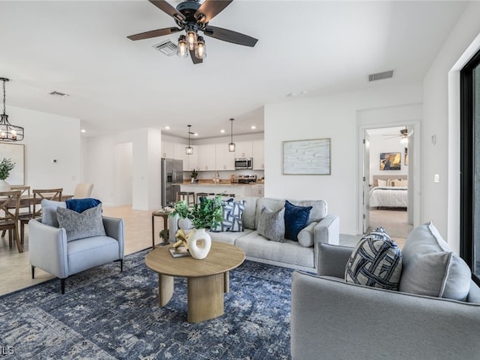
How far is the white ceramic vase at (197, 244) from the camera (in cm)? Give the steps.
Edge pixels: (199, 228), (199, 259)
Actual span ≈ 27.2 cm
Span in pixels = 259 - 228 = 31 px
Focal length ≈ 240 px
Depth = focal length × actual span / span in pixels = 240 × 27.2 / 31 = 210.6 cm
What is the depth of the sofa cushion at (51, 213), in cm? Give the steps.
Edge pixels: (54, 200), (54, 227)
Actual span ≈ 30.2 cm
Span in pixels = 227 - 200 = 27 px
Depth = focal length × actual span / span in pixels = 240 × 30.2 / 27 = 268.4 cm
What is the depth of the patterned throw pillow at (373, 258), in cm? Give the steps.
Edge pixels: (378, 227), (378, 288)
Actual span ≈ 32.1 cm
Span in pixels = 288 - 227 = 61 px
Depth = focal length × actual span / span in pixels = 240 × 32.1 / 61 = 126.3 cm
